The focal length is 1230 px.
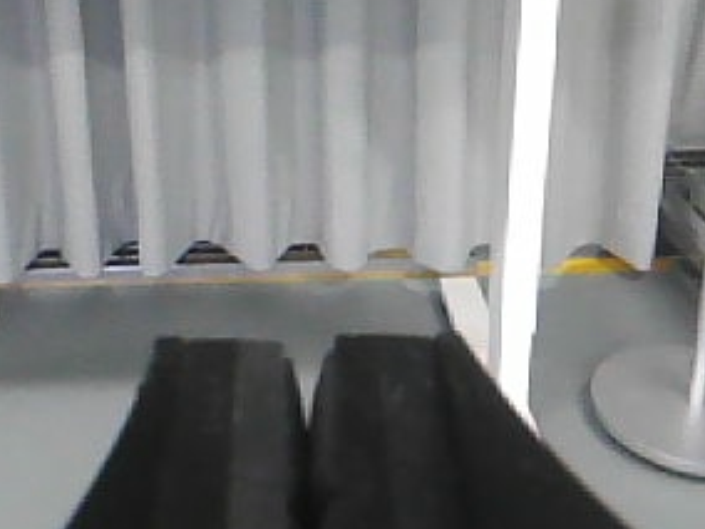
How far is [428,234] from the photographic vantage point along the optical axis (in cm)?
201.8

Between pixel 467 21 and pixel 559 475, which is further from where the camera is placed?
pixel 467 21

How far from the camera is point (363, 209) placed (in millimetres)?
1991

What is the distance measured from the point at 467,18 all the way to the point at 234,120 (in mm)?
391

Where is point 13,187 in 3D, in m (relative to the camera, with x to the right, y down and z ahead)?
(-0.528, -0.119, 1.917)

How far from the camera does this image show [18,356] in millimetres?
1836

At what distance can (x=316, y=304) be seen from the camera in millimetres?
1987

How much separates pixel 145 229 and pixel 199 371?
1880 mm

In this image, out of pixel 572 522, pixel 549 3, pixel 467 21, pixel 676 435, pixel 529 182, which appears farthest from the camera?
pixel 467 21

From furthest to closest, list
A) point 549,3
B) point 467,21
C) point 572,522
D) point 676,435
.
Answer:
point 467,21
point 676,435
point 549,3
point 572,522

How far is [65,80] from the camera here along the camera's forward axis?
6.001ft

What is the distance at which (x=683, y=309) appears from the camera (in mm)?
2000

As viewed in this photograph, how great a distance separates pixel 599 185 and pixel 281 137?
531 mm

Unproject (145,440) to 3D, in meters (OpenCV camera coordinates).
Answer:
(-0.016, 0.014, 0.099)

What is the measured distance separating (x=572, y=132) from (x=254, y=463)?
192.6 centimetres

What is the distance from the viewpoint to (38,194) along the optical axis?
6.434ft

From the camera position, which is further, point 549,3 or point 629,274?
point 629,274

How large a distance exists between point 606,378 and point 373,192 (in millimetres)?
477

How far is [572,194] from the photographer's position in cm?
203.8

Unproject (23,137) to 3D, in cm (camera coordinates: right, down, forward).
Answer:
(-51.0, -19.5, 189.6)

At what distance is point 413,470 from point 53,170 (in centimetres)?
191.0

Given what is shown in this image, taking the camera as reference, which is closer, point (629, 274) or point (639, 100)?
point (639, 100)

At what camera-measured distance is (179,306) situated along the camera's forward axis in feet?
6.446
